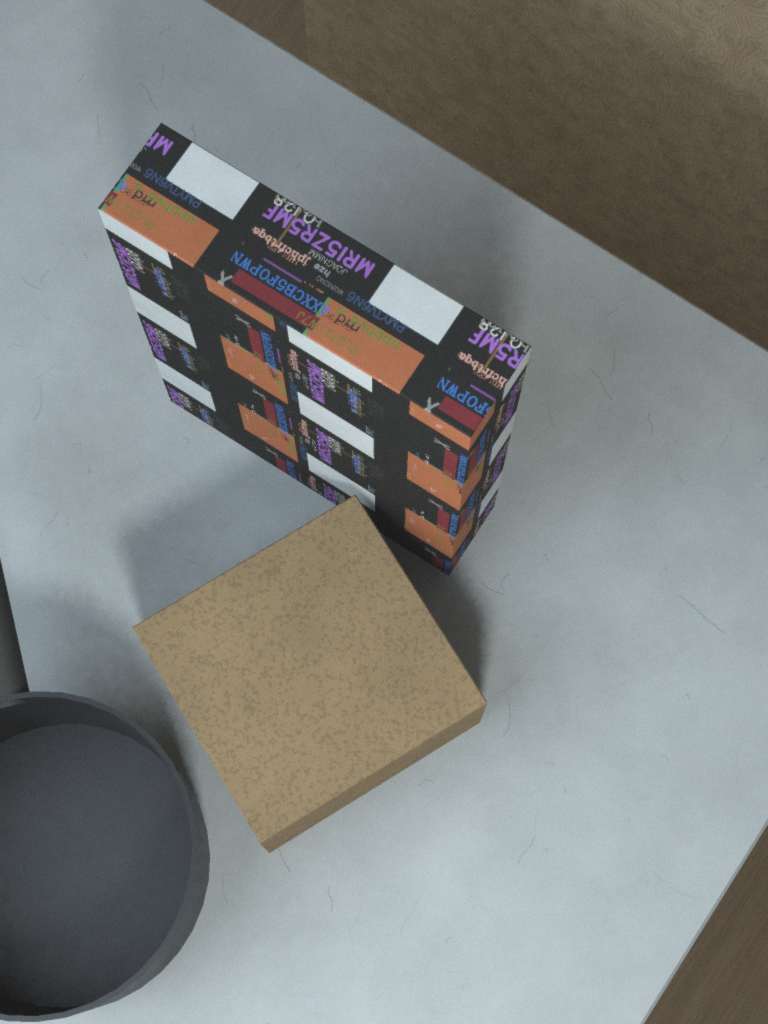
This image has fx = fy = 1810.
Operator: Which sits closer to the camera, point 739,231 or point 211,746, in this frame?
Robot: point 211,746
Operator: Of point 341,174 and the box at 311,673, which one is farther from the camera?
Robot: point 341,174
Operator: depth from camera for point 415,485
Robot: 92.8 cm
